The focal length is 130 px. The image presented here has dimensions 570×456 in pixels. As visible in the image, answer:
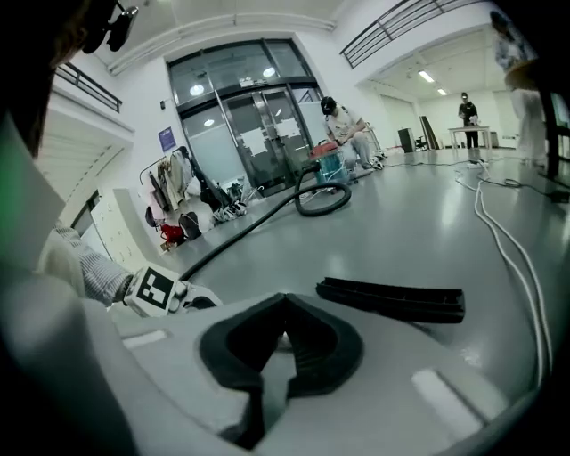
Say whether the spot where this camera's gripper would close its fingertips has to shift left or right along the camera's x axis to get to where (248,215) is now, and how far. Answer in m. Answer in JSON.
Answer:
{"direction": "left", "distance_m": 0.476}

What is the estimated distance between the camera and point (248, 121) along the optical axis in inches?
97.03

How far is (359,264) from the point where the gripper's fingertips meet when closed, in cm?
30.4

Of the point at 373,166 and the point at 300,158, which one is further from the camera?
the point at 300,158

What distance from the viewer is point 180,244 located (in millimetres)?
2026

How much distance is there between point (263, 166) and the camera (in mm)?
2831

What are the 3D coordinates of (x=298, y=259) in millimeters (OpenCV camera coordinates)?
(45, 112, 454)

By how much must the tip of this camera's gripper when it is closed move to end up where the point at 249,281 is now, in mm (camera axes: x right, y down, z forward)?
(-116, 135, 328)

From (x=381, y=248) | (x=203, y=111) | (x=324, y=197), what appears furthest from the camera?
(x=203, y=111)

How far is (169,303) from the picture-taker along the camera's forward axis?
0.16 metres

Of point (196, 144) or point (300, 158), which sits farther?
point (300, 158)

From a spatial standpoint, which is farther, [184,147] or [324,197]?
[184,147]

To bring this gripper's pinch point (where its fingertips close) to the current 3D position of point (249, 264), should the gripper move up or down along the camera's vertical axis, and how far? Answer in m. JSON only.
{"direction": "down", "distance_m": 0.106}

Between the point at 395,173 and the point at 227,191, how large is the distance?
285.9 centimetres

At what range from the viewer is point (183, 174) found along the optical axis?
5.821 feet

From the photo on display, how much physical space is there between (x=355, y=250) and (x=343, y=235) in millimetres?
109

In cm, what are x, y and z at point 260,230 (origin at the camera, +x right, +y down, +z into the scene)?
(-17.5, 2.1, 92.3)

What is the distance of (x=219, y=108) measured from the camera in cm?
222.5

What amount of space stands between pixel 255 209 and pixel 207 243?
3.075 ft

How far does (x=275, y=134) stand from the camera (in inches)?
106.95

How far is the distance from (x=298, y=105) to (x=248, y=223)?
11.122 ft

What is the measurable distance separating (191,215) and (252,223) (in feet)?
4.49

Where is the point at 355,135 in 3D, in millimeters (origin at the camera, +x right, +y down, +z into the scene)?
(862, -1125, 1360)

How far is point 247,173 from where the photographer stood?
9.051 feet

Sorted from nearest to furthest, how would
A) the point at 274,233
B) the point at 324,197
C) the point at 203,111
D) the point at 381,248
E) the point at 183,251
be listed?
1. the point at 381,248
2. the point at 274,233
3. the point at 324,197
4. the point at 183,251
5. the point at 203,111

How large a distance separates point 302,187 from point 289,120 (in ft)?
6.21

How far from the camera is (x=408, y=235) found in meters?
0.33
